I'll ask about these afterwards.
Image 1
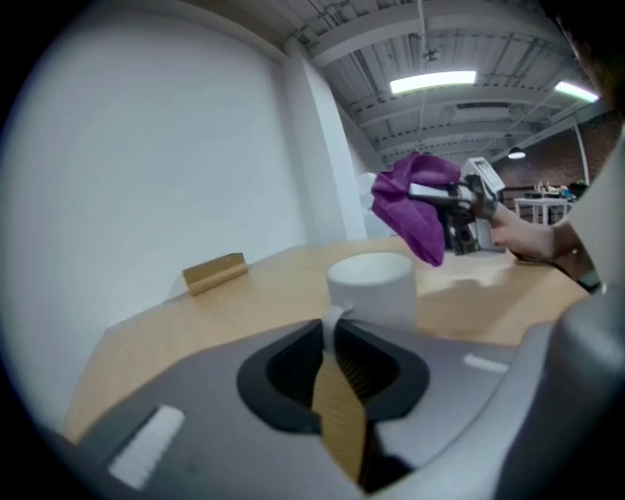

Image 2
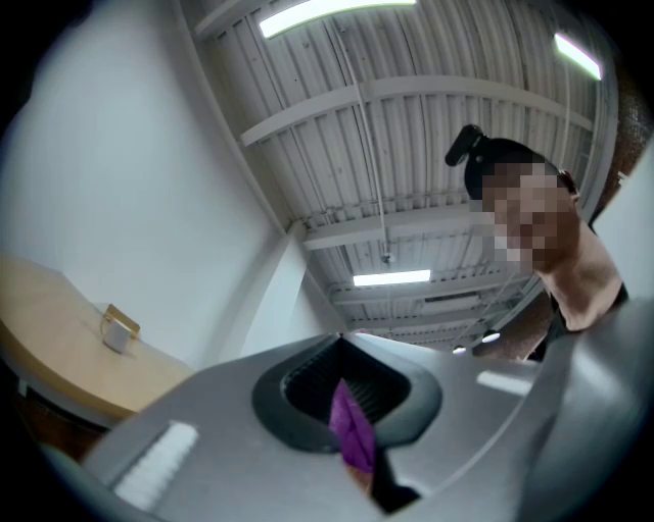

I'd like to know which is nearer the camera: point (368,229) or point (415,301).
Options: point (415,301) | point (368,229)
point (368,229)

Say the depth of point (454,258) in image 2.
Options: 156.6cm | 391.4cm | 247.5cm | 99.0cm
247.5cm

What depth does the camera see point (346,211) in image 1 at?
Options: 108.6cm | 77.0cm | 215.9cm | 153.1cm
108.6cm

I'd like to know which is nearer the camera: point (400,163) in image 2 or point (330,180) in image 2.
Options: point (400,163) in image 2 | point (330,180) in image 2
point (400,163) in image 2

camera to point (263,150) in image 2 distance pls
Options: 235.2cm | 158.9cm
158.9cm

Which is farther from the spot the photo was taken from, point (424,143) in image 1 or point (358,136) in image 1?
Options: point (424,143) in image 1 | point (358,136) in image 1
point (424,143) in image 1

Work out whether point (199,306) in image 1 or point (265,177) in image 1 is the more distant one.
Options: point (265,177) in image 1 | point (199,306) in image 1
point (265,177) in image 1

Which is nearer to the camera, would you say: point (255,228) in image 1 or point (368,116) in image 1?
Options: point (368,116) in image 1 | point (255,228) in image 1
point (255,228) in image 1

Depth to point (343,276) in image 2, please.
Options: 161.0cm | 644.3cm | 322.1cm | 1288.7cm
322.1cm

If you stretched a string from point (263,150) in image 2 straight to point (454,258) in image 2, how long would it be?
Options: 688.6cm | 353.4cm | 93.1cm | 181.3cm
353.4cm

